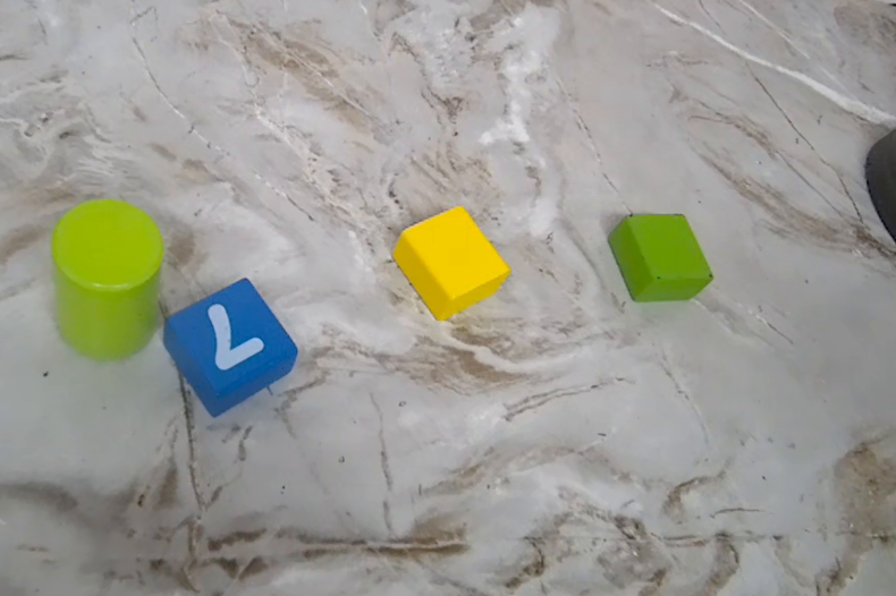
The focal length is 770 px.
closer to camera (the lime cylinder near (106,243) vs the green cube near (666,271)): The lime cylinder.
the lime cylinder near (106,243) grip opening: 0.027 meters.
required jaw opening for the yellow cube near (454,266): 0.032 meters.
the lime cylinder near (106,243) tip-to-tip length: 0.044 meters.
the blue cube near (227,342) measured width: 0.032 meters.
the yellow cube near (454,266) depth estimate: 0.270 meters.
